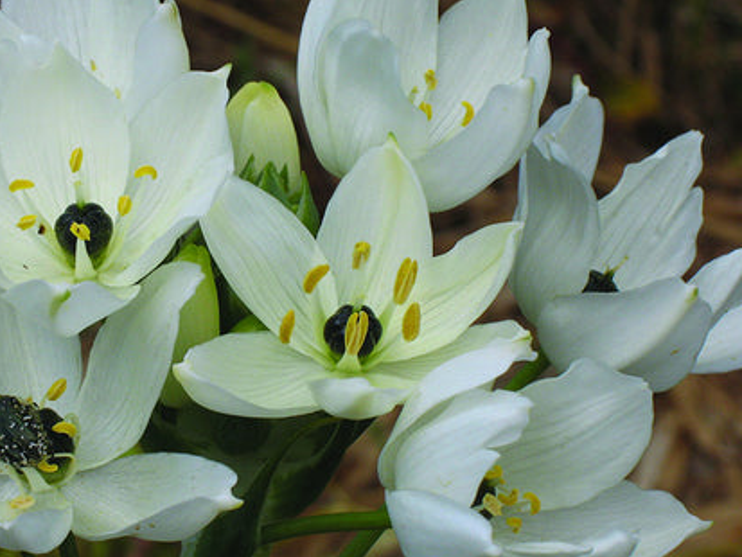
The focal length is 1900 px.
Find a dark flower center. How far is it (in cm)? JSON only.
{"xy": [83, 229], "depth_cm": 22.4}
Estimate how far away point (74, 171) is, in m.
0.231
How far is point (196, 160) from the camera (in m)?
0.223
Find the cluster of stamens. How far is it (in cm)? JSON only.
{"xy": [81, 214], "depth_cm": 22.7}
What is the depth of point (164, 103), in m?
0.222
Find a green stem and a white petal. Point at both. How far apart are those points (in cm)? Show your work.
Green stem: at (326, 525), depth ≈ 22.3 cm
White petal: at (132, 365), depth ≈ 21.5 cm
Offset in the image plane ≈ 2.9 cm
Depth offset = 22.3 − 21.5 = 0.8 cm
Distance = √(offset in the image plane² + depth offset²) = √(2.9² + 0.8²) = 3.0 cm
